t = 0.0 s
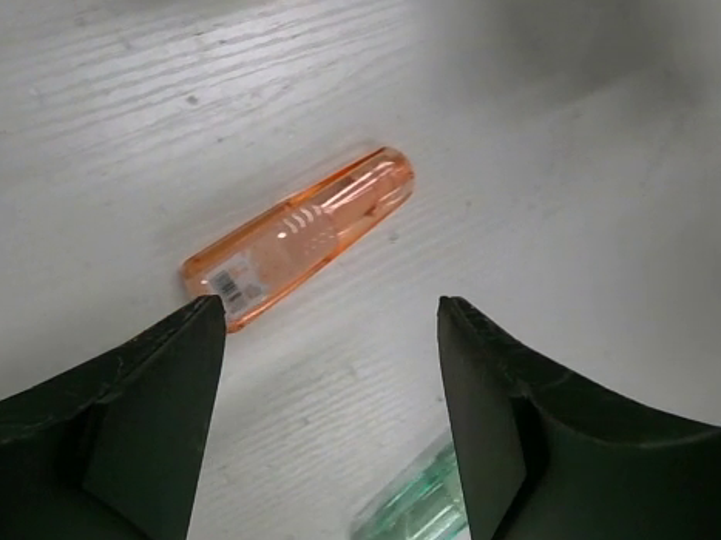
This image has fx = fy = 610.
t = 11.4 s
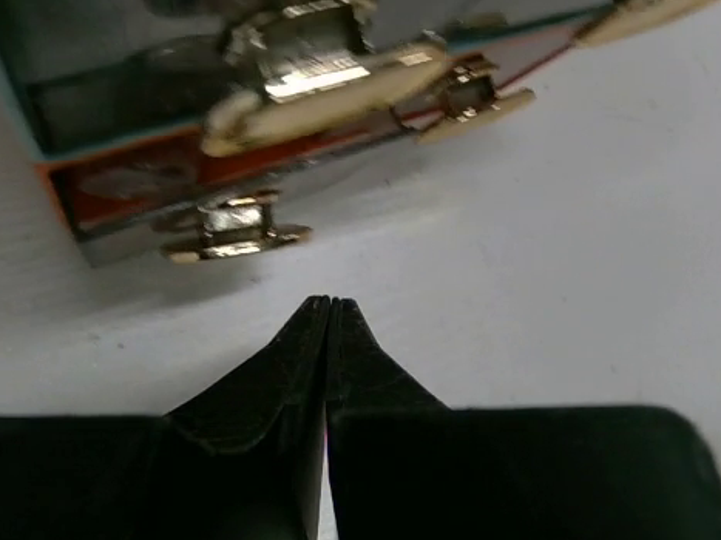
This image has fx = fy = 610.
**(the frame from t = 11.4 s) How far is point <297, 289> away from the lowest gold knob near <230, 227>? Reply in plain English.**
The Euclidean distance from point <297, 289> to the lowest gold knob near <230, 227> measures 5.5 centimeters.

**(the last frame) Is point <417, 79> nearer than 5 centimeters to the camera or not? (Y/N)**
N.

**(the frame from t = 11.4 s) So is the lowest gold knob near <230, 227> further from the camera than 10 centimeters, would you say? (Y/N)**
Y.

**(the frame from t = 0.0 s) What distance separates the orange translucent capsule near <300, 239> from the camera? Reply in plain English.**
From the lens, the orange translucent capsule near <300, 239> is about 19.3 centimeters away.

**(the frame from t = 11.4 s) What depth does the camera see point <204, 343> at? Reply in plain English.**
The estimated depth of point <204, 343> from the camera is 19.0 centimeters.

